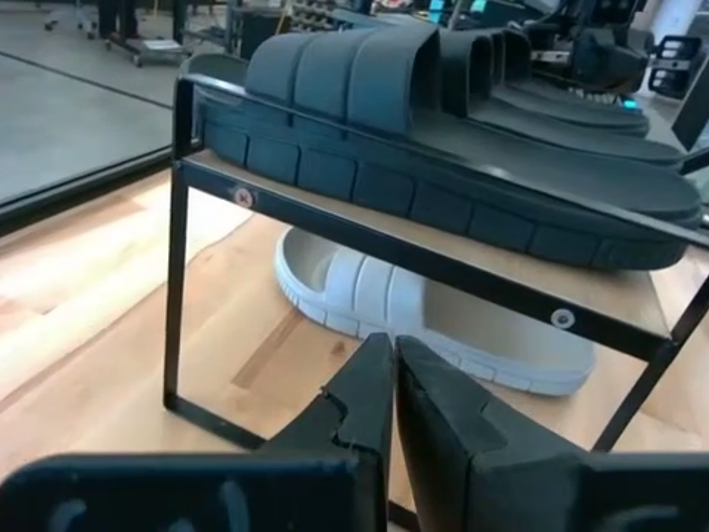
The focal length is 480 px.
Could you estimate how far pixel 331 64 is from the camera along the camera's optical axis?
185mm

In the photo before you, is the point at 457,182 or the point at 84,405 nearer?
the point at 457,182

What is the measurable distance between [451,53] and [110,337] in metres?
0.241

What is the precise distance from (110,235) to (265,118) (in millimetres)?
210

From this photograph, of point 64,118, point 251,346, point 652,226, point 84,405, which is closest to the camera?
point 652,226

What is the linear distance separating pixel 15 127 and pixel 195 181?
8.786ft

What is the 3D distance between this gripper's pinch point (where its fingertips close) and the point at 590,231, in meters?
0.110

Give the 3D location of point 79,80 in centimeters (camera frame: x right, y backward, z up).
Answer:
(-167.3, -287.2, 112.6)

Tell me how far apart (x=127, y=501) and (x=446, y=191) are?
0.551 ft

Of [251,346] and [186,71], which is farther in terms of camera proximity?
[251,346]

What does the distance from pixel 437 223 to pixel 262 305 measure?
0.154 metres

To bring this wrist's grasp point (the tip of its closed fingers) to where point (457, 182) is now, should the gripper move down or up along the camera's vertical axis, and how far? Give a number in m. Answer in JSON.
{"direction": "up", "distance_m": 0.052}

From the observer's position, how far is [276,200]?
19.9 cm

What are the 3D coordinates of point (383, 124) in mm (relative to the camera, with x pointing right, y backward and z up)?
(11, -185, 54)

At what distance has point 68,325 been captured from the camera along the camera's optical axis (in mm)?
272

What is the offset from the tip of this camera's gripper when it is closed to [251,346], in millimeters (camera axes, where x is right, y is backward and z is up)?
(-69, -171, -27)

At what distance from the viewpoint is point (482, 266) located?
0.592 feet

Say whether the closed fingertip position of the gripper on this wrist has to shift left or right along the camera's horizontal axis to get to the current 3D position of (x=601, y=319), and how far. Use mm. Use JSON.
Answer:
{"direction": "right", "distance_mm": 79}

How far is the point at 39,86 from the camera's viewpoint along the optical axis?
271.6cm

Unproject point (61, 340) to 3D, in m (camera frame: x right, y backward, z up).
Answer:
(-0.164, -0.263, -0.042)

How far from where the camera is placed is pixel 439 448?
0.230ft

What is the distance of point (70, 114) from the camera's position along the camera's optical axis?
97.49 inches

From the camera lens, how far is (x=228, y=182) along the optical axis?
0.203 meters

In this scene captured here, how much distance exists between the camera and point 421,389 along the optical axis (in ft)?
0.260

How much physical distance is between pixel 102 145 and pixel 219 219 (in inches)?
88.32

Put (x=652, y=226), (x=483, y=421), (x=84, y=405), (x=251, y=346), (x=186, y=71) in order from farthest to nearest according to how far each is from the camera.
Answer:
1. (x=251, y=346)
2. (x=84, y=405)
3. (x=186, y=71)
4. (x=652, y=226)
5. (x=483, y=421)

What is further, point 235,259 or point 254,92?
point 235,259
